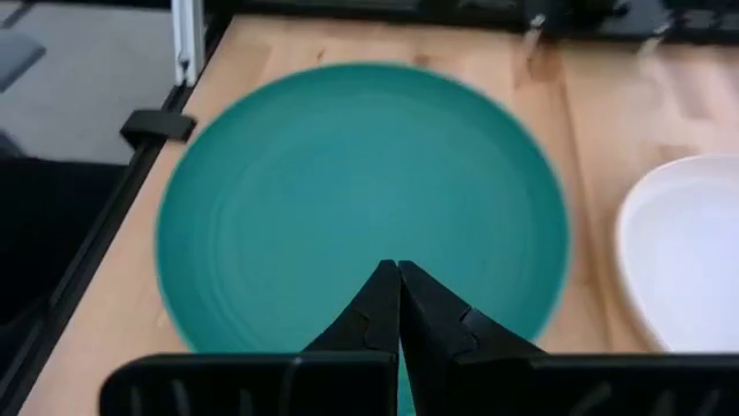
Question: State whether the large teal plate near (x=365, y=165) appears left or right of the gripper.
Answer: Left.

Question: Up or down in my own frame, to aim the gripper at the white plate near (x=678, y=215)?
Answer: Down.

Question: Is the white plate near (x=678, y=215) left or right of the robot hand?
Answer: Right.

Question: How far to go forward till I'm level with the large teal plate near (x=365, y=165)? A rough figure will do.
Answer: Approx. 18 centimetres.

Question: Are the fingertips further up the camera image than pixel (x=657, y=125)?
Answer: No.

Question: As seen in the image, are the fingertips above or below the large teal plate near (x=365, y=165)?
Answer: Below.

